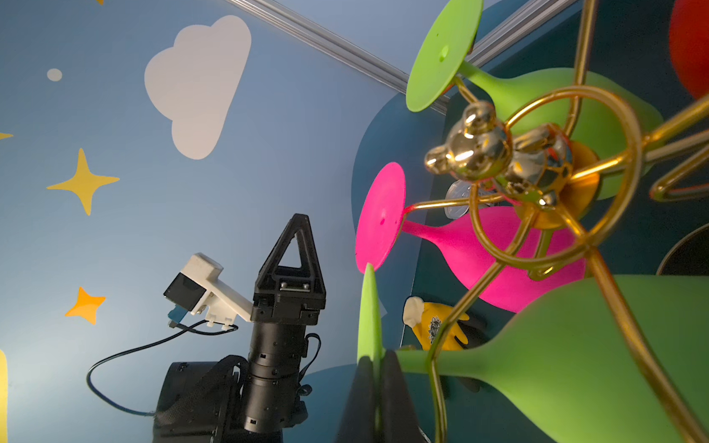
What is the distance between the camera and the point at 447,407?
0.50m

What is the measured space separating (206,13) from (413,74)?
0.62 meters

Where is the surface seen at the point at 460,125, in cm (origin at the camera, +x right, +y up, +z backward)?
(3.6, 3.0, -9.2)

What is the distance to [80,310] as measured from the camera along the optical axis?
1.811 ft

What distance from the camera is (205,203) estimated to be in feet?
2.01

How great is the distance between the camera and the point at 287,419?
301 mm

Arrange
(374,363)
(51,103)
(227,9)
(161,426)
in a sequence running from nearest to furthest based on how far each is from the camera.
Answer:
1. (374,363)
2. (161,426)
3. (51,103)
4. (227,9)

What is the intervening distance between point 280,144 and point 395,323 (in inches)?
19.80

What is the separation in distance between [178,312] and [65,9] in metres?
0.63

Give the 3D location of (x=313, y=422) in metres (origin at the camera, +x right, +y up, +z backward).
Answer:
(-0.090, -0.429, -0.687)

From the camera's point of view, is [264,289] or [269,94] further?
[269,94]

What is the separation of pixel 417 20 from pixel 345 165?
1.082ft

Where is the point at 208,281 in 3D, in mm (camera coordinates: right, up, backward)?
(-139, -53, -288)

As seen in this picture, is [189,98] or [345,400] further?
[345,400]

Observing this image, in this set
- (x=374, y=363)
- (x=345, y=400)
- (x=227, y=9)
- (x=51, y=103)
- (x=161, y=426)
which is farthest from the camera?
(x=345, y=400)

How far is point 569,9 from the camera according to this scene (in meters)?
0.41

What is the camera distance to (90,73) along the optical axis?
0.55 m

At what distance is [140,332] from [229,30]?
1.982 feet

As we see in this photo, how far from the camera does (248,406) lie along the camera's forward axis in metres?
0.29

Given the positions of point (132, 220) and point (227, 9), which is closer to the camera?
point (132, 220)

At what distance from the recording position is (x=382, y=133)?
0.73 meters

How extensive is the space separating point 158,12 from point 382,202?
26.92 inches

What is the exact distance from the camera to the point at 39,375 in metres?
0.54
